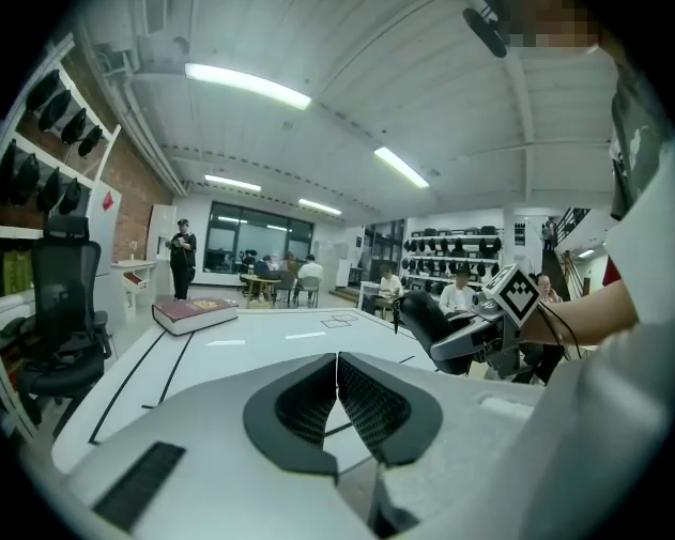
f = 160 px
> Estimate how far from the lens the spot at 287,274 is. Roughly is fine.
311 centimetres.
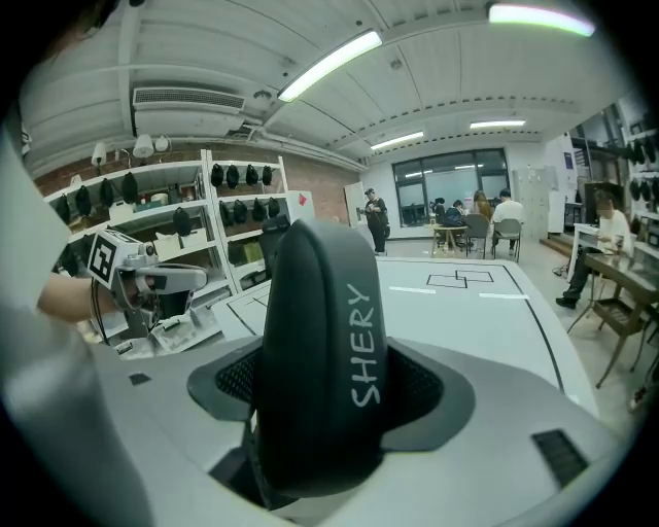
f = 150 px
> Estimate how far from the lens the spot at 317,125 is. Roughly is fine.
250 centimetres.
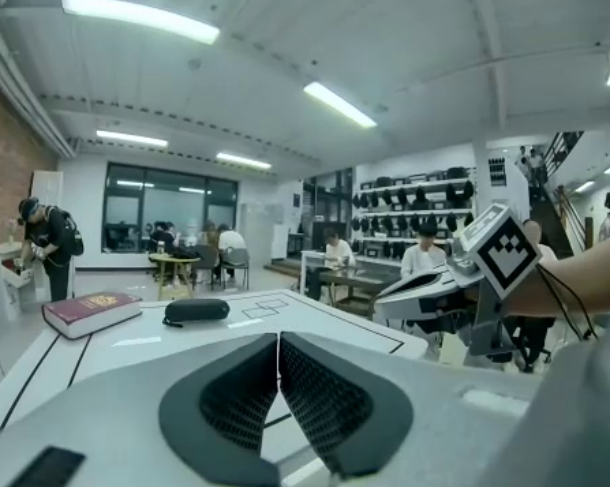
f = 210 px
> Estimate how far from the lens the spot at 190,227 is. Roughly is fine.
458 centimetres.
